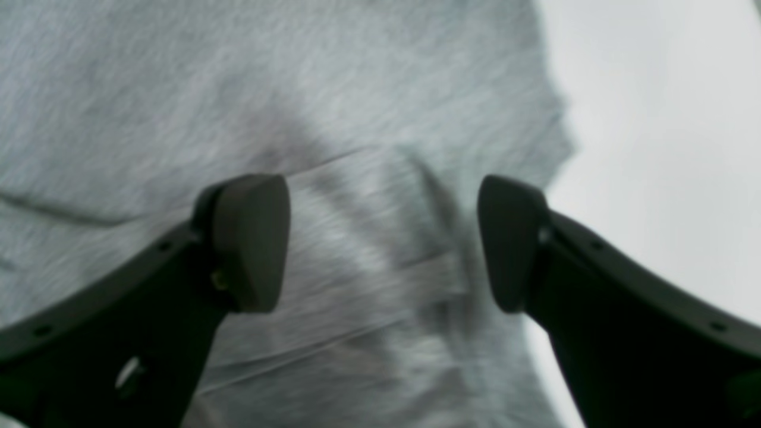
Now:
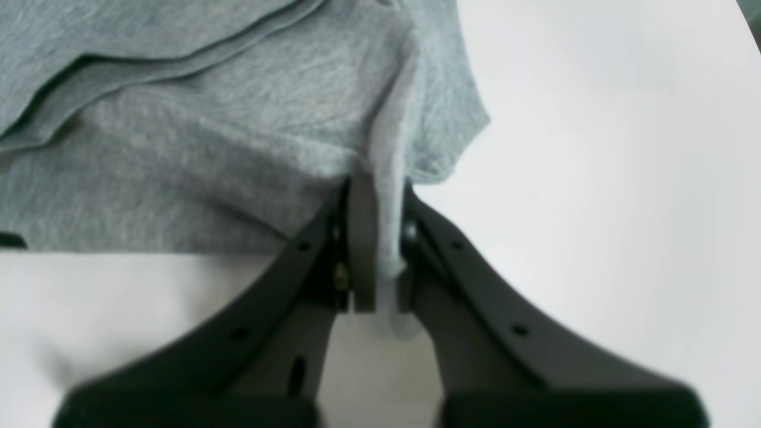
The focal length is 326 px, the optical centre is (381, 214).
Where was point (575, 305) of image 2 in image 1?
out of view
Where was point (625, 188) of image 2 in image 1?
out of view
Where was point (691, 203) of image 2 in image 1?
out of view
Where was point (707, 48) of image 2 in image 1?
out of view
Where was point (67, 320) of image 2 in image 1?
out of view
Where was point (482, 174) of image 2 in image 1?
out of view
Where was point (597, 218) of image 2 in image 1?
out of view
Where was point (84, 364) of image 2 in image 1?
out of view
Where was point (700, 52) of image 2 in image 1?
out of view
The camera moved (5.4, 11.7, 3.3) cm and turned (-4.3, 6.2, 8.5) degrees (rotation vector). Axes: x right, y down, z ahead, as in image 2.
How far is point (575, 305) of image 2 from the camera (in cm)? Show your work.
Same point in image 1: out of view, so can't triangulate
Depth by eye ≈ 13.6 cm
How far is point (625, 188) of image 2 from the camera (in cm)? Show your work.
Same point in image 1: out of view, so can't triangulate
Depth by eye ≈ 14.8 cm
